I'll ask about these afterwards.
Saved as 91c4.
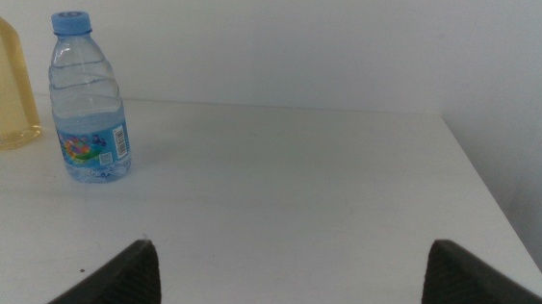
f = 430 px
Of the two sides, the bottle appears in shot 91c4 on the left.
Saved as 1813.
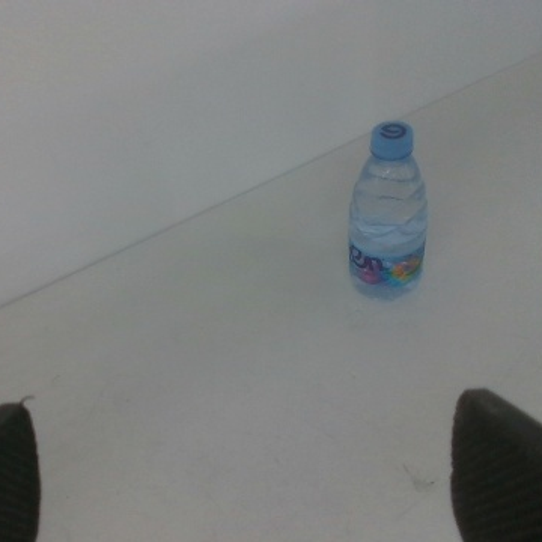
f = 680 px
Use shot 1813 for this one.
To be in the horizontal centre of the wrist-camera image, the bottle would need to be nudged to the left.
